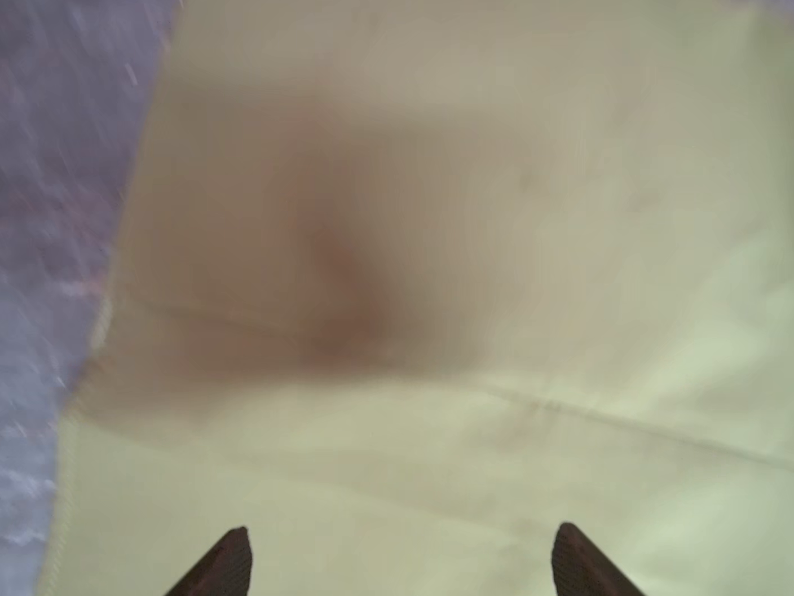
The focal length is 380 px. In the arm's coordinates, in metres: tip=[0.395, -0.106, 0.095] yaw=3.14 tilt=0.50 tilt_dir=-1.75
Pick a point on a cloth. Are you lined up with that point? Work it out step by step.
Cloth: at (531, 266)
Spot straight below the gripper: (385, 452)
Offset right in the picture ≈ 0.067 m
Offset up in the picture ≈ 0.080 m
Picture right, in the arm's axes = (cos(yaw), sin(yaw)) = (cos(3.14), sin(3.14)) = (-1.000, 0.002)
Picture up, in the arm's axes = (-sin(yaw), cos(yaw)) = (-0.002, -1.000)
Move = offset right · picture right + offset up · picture up = 0.067 · (-1.000, 0.002) + 0.080 · (-0.002, -1.000) = (-0.067, -0.080) m
New position = tip + move = (0.395, -0.106) + (-0.067, -0.080) = (0.328, -0.186) m
Distance to move = √((-0.067)² + (-0.080)²) = 0.104 m
Lined up (within 0.02 m)? 0.104 ≥ 0.02, so no
